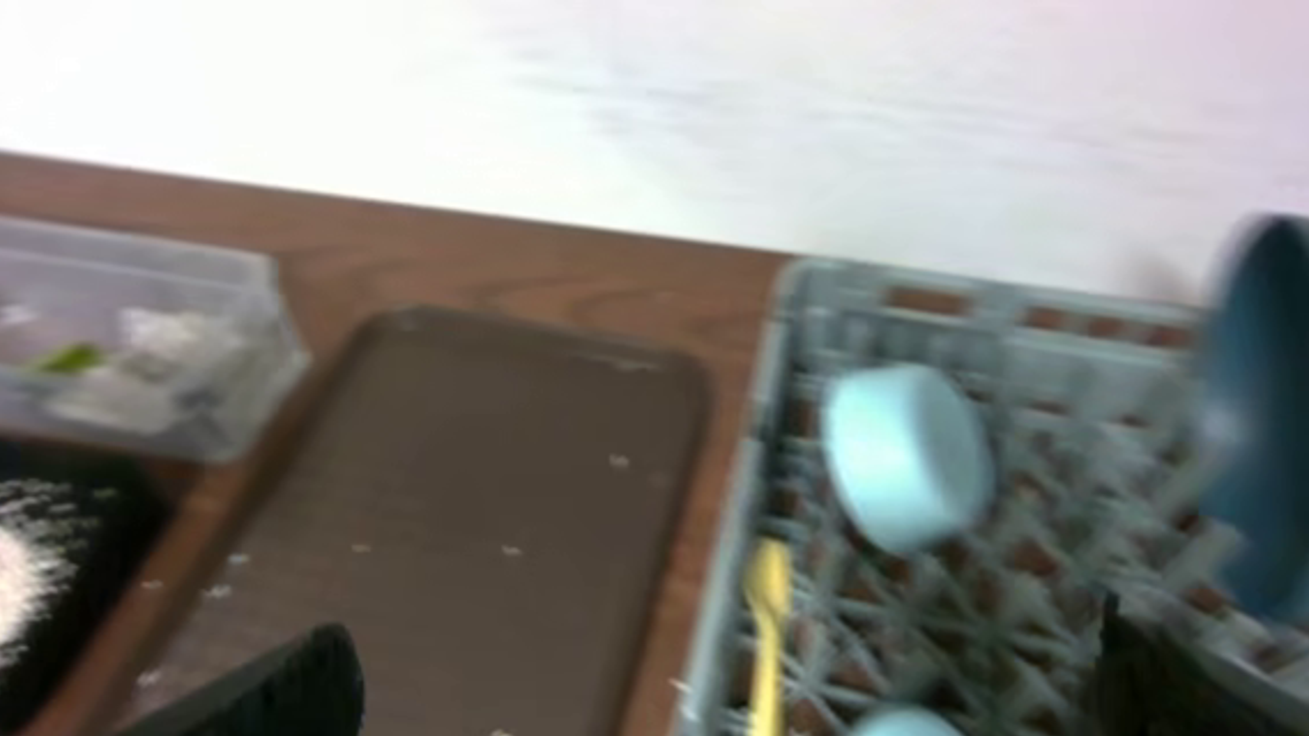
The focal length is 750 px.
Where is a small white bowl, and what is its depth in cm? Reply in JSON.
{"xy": [907, 449], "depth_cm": 41.4}
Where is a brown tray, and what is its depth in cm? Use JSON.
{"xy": [461, 520], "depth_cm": 51.3}
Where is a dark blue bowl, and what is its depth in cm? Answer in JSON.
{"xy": [1280, 433], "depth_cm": 42.2}
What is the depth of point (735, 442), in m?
0.55
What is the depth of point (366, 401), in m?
0.57
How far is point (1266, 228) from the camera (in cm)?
37.6
